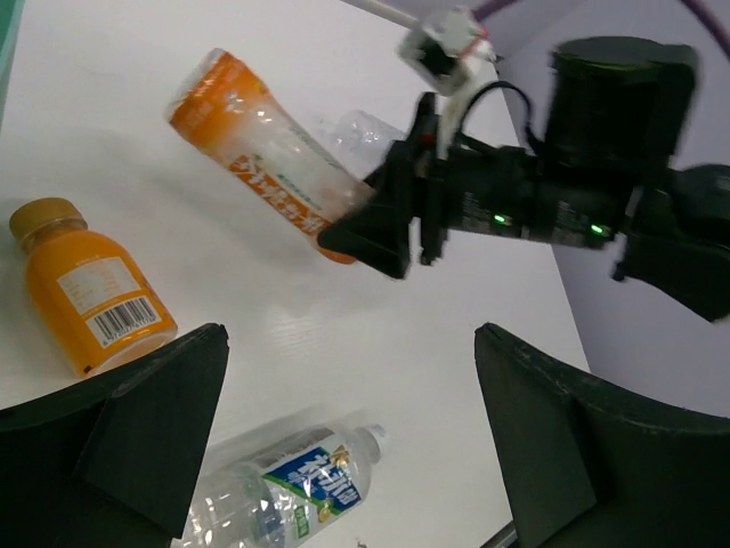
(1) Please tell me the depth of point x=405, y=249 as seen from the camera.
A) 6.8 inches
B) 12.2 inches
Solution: B) 12.2 inches
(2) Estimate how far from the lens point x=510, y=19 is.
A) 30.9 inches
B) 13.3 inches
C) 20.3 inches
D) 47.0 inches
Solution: A) 30.9 inches
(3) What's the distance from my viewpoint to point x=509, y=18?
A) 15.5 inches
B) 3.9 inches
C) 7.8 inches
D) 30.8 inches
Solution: D) 30.8 inches
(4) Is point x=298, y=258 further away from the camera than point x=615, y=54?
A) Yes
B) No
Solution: A) Yes
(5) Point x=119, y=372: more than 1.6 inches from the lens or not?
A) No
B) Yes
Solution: B) Yes
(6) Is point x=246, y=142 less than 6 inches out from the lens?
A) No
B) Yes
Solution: A) No
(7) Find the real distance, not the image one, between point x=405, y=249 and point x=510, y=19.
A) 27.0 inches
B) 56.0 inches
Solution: A) 27.0 inches
